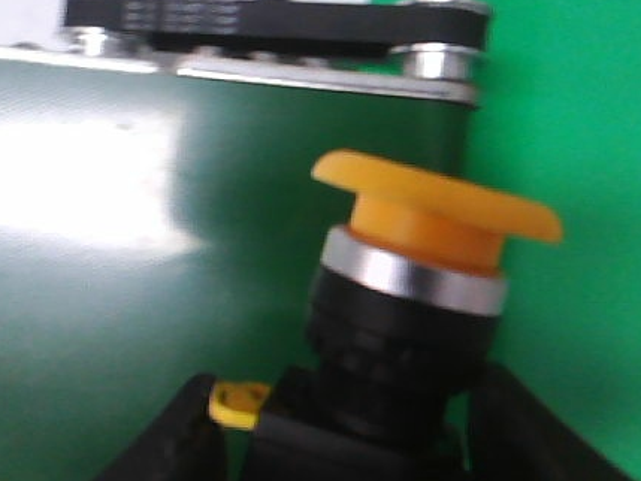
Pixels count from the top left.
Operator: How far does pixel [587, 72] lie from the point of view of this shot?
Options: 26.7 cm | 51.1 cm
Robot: 26.7 cm
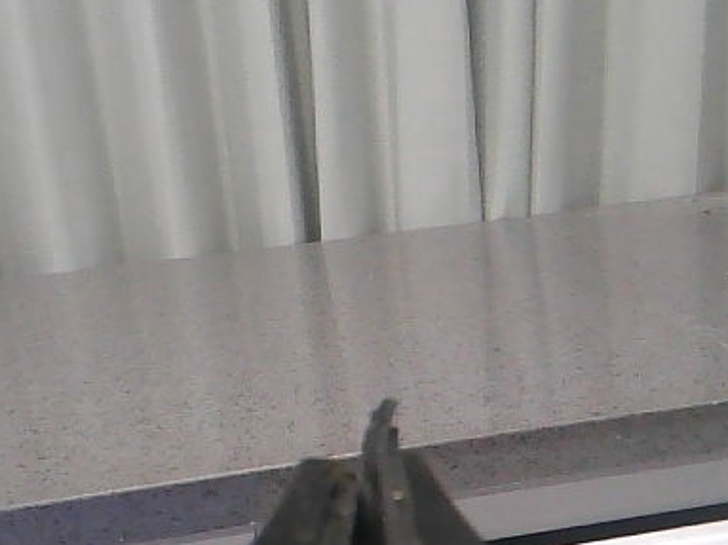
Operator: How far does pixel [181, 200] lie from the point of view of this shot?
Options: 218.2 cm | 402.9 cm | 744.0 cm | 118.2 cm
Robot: 118.2 cm
